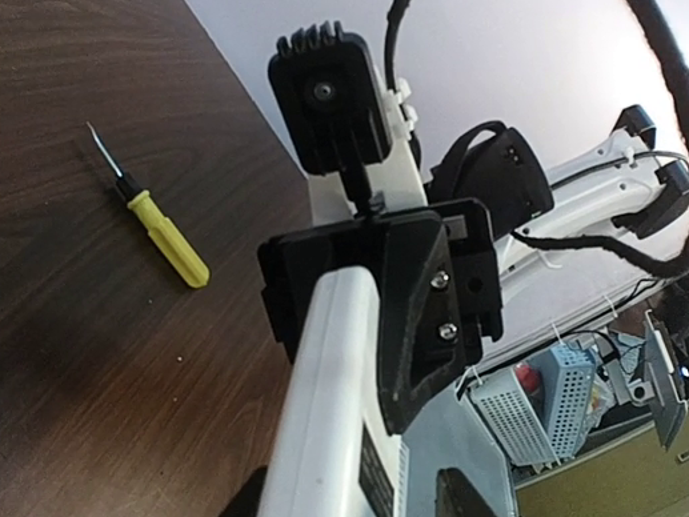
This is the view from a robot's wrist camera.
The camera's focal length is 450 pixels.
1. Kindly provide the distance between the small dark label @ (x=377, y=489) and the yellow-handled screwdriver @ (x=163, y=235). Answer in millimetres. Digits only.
264
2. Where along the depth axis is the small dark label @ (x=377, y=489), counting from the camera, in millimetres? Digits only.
83
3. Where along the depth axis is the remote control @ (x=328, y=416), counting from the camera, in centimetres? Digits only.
8.0
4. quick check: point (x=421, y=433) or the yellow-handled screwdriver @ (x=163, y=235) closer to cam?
yellow-handled screwdriver @ (x=163, y=235)
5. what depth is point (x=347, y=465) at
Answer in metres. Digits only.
0.072
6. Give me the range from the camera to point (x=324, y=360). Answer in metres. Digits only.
0.093
